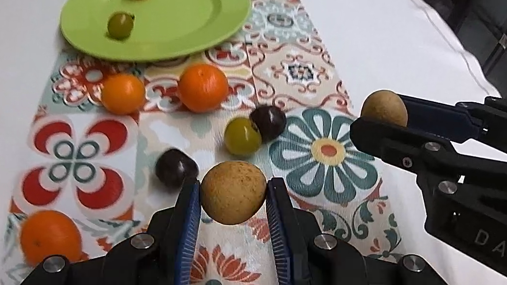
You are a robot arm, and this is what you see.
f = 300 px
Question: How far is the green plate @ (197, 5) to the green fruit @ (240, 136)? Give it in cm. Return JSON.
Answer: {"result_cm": 20.0}

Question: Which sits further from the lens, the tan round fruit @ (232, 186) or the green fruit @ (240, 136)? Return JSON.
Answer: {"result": "green fruit"}

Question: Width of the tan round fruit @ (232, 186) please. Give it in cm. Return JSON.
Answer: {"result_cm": 2.5}

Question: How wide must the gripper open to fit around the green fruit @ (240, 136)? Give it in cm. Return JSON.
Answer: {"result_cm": 2.5}

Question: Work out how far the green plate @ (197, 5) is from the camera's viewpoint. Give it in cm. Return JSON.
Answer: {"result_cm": 33.8}

